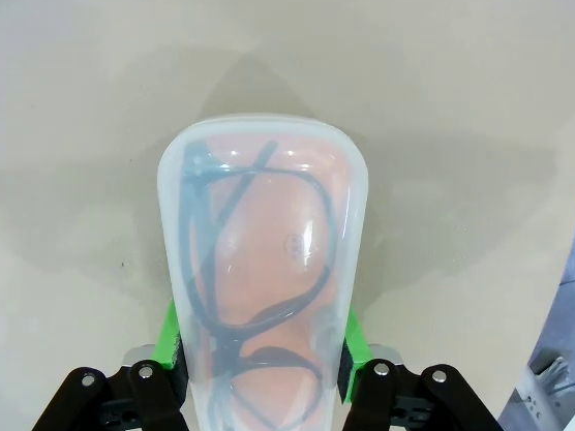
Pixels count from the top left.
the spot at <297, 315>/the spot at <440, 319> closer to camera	spot at <297, 315>
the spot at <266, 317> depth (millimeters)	113
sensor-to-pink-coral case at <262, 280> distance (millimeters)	110
